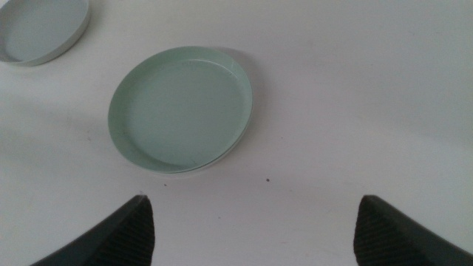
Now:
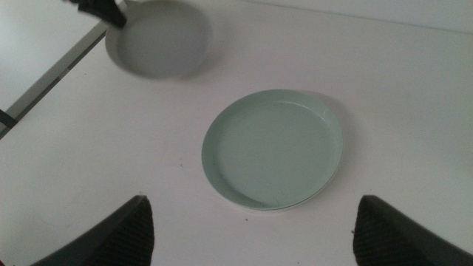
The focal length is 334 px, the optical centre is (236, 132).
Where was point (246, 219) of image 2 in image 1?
[164, 185]
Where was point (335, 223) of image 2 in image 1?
[251, 174]
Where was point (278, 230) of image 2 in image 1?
[198, 189]
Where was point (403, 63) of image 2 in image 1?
[304, 10]
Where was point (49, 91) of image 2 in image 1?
out of view
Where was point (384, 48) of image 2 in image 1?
out of view
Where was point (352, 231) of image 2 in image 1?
[267, 179]
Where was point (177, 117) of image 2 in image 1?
[78, 87]
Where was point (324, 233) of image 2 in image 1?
[241, 185]
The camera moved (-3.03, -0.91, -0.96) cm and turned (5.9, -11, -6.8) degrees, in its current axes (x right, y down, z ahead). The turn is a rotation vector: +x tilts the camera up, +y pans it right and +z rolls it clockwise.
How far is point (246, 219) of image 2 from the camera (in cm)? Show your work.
In image 1: (164, 185)
Lens distortion: small
Without the rotation = (164, 185) rotated by (-5.9, 11, 6.8) degrees = (221, 214)
Disparity in x = 221 - 246 = -25 px
Pixels from centre = 221 - 236 = -15 px
Depth = (focal length * move right - pixels from centre * move ahead) / disparity = (334 * (-3.03) - (-15) * (-0.96)) / (-25) = (-1012.02 - 14.4) / (-25) = -1026.42 / (-25) = 41.1 cm
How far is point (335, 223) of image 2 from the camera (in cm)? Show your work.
In image 1: (251, 174)
Lens distortion: small
Without the rotation = (251, 174) rotated by (-5.9, 11, 6.8) degrees = (310, 217)
Disparity in x = 310 - 335 = -25 px
Pixels from centre = 310 - 236 = 74 px
Depth = (focal length * move right - pixels from centre * move ahead) / disparity = (334 * (-3.03) - 74 * (-0.96)) / (-25) = (-1012.02 - (-71.04)) / (-25) = -940.98 / (-25) = 37.6 cm
